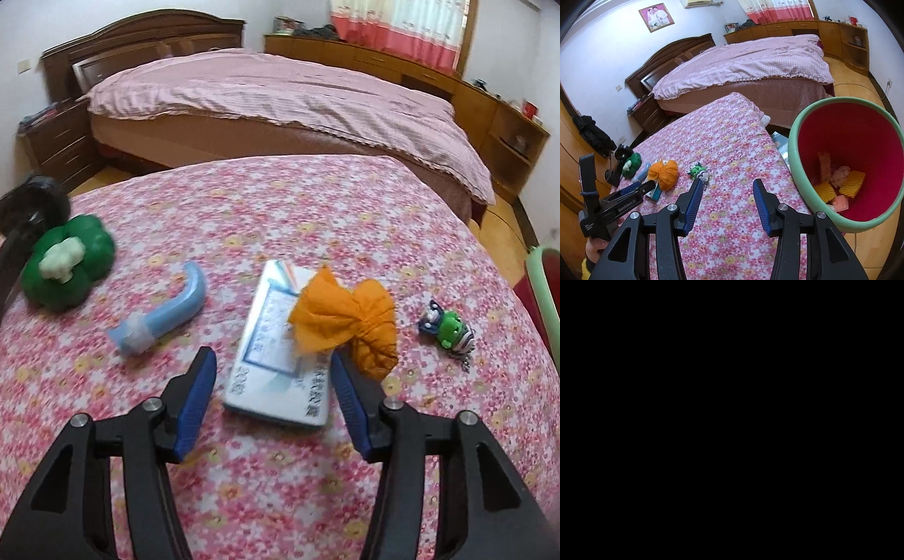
Q: What depth would a depth sensor at the camera report for pixel (725, 252)?
A: roughly 0.129 m
Q: Seen from the camera, which is farther off, pixel (687, 121) or pixel (785, 77)?
A: pixel (785, 77)
Q: ok so pixel (785, 125) and pixel (733, 187), which one is further away from the camera in this shot
A: pixel (785, 125)
